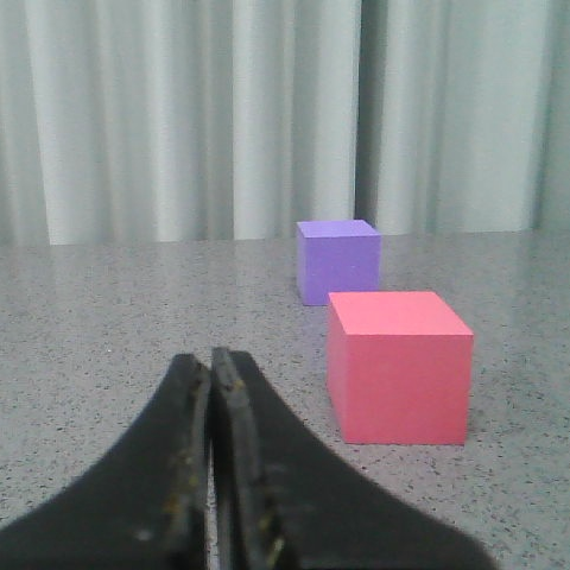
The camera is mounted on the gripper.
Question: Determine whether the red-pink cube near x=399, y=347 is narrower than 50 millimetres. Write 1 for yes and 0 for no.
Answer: 0

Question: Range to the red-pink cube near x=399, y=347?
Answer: 28.2 centimetres

